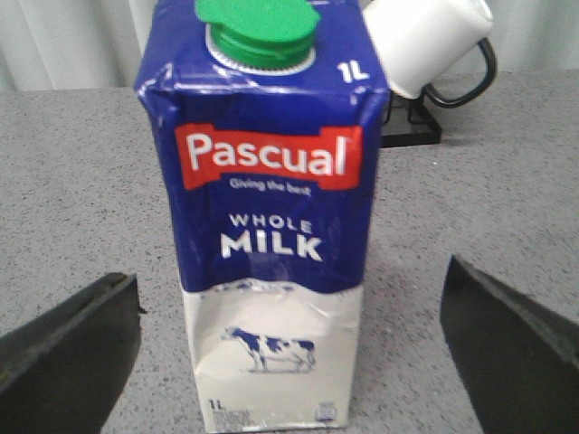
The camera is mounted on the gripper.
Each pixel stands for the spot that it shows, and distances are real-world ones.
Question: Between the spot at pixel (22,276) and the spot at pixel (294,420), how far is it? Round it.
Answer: 22 cm

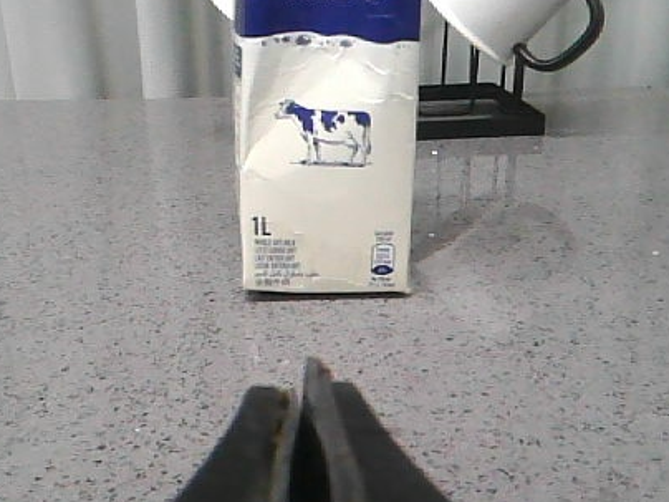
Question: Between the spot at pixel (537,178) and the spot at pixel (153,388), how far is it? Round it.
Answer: 31 cm

